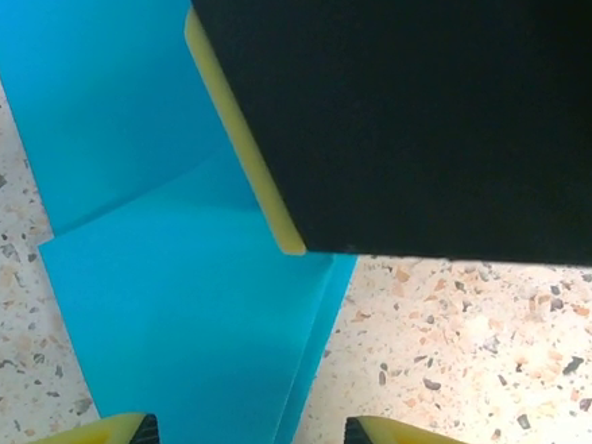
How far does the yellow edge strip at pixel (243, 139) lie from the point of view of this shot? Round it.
7 cm.
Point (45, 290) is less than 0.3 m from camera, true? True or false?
True.
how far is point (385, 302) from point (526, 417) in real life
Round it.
4 cm.
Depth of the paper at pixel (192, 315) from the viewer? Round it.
12 cm.
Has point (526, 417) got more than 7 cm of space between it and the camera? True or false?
True.
